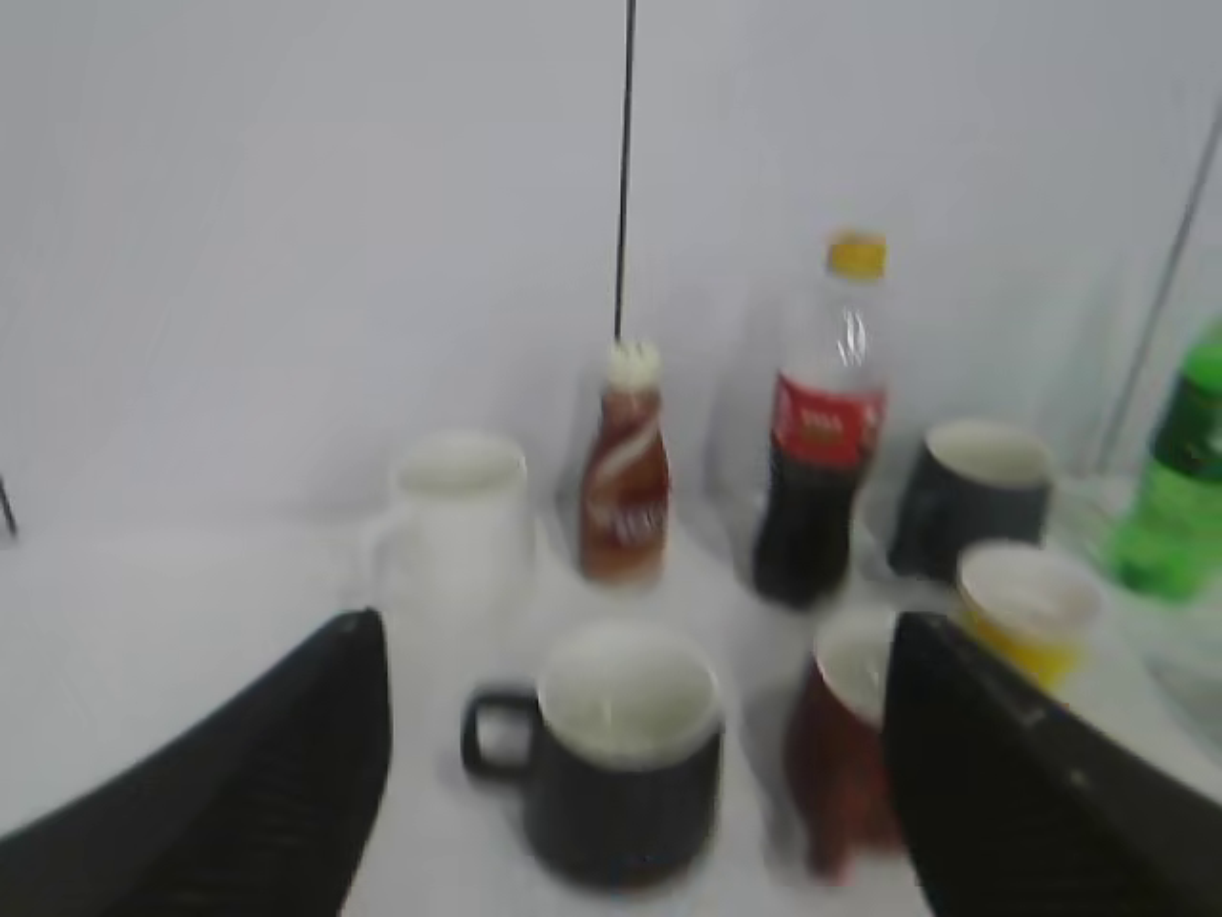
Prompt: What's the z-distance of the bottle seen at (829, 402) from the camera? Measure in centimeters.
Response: 51.2 cm

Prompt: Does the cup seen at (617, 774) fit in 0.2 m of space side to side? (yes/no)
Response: yes

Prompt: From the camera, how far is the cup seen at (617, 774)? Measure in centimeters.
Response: 37.4 cm

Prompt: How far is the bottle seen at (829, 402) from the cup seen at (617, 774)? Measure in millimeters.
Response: 235 mm

